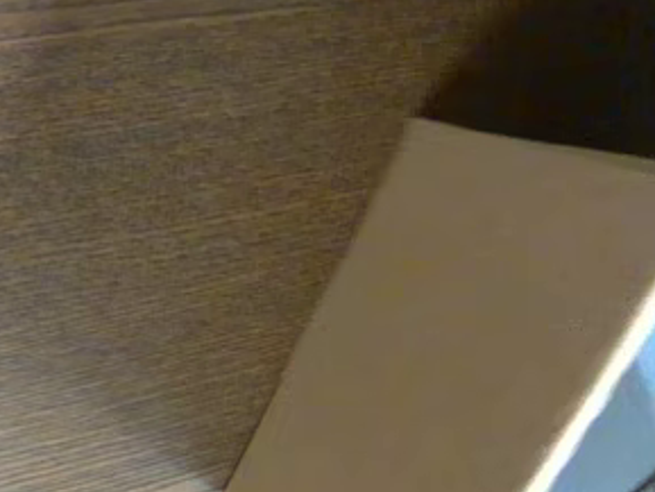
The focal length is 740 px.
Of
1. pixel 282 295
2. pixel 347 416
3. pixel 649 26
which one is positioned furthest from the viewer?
pixel 649 26

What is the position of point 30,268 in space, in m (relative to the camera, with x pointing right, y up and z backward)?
(-0.082, -0.006, -0.193)

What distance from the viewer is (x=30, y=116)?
0.602 feet

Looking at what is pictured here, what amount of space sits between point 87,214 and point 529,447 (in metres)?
0.12

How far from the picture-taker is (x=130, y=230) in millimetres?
202

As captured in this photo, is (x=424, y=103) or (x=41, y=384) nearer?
(x=41, y=384)

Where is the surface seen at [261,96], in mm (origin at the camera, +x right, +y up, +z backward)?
(-19, 41, -206)

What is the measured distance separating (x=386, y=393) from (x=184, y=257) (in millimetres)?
68

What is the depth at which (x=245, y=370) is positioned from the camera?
0.746 ft

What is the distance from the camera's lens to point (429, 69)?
0.22m

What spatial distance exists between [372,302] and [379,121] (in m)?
0.05

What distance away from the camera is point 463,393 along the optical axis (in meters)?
0.17

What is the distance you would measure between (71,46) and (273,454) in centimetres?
13.0

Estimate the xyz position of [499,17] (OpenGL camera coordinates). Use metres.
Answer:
(0.047, 0.064, -0.227)

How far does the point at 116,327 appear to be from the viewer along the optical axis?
20.8 cm

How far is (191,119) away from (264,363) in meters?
0.08

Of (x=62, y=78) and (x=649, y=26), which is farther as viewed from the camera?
(x=649, y=26)

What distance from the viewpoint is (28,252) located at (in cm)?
19.2

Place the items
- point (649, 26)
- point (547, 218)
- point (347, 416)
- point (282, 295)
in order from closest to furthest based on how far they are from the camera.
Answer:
point (547, 218) → point (347, 416) → point (282, 295) → point (649, 26)

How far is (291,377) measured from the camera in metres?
0.23

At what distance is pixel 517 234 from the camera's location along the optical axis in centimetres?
17.8

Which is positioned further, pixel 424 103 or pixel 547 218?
pixel 424 103
